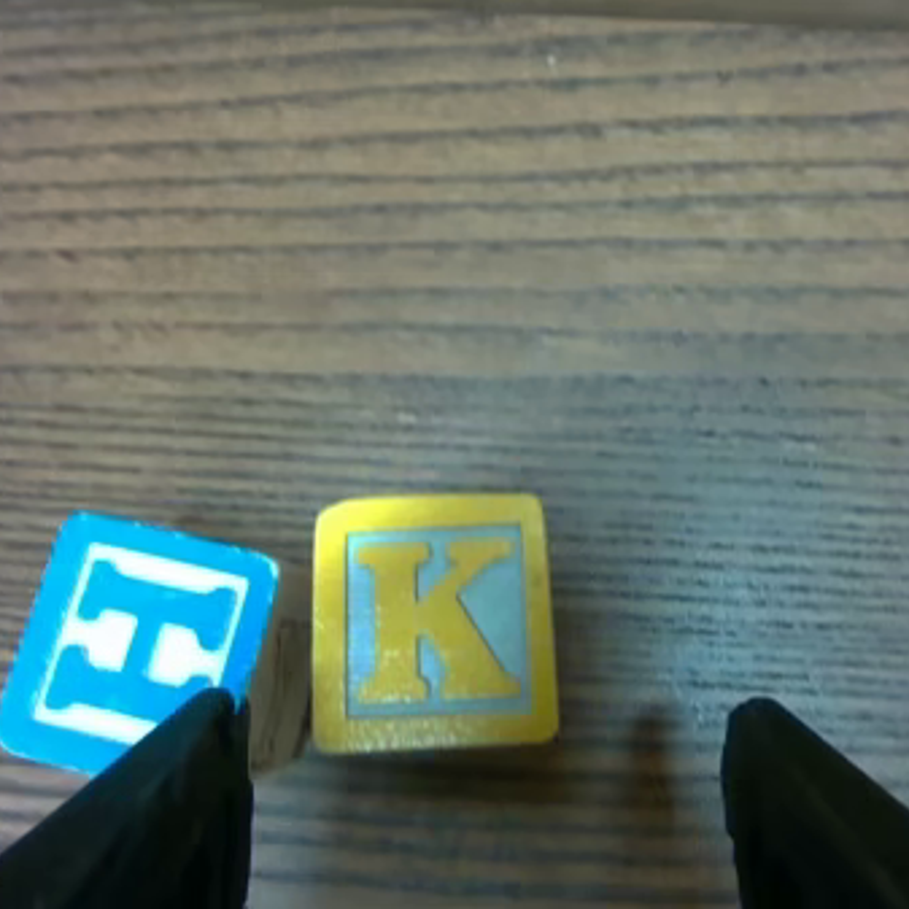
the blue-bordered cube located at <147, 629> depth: 10.9 centimeters
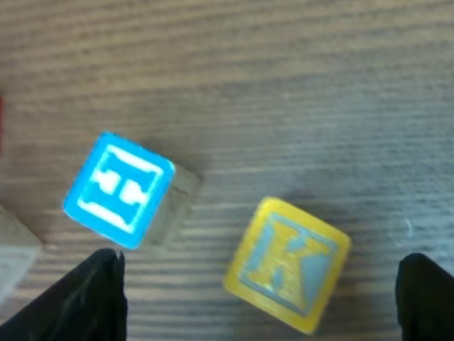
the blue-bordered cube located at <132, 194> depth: 15.0 centimeters
